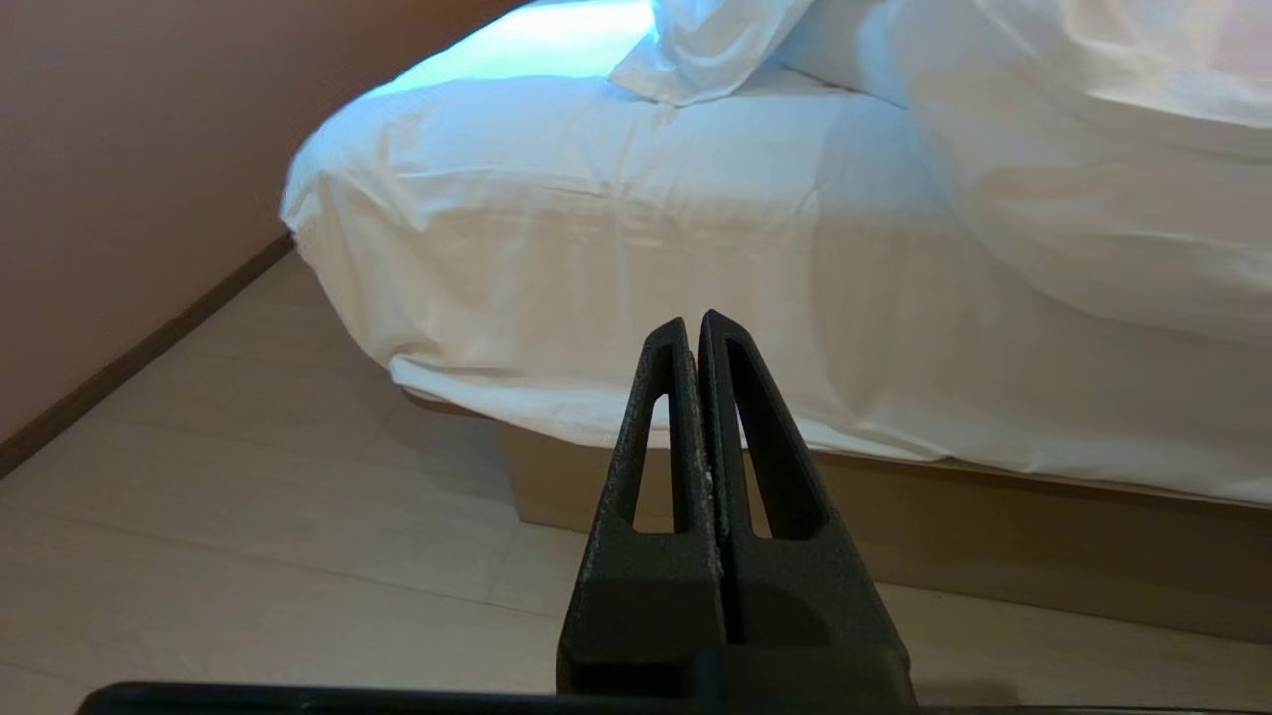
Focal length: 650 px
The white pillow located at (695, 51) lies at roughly 60cm from the camera.
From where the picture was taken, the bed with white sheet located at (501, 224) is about 59cm away.
